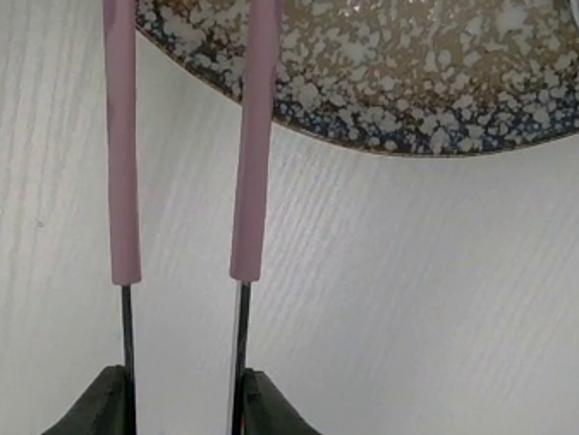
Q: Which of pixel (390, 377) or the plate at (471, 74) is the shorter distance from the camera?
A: The plate at (471, 74).
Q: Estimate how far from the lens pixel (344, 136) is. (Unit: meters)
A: 0.23 m.
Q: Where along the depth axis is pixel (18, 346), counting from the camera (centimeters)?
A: 27 cm.
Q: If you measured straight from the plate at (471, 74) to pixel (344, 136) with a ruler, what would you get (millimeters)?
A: 49 mm.
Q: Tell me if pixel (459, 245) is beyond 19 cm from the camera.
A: Yes.
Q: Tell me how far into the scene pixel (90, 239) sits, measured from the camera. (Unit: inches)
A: 10 in.
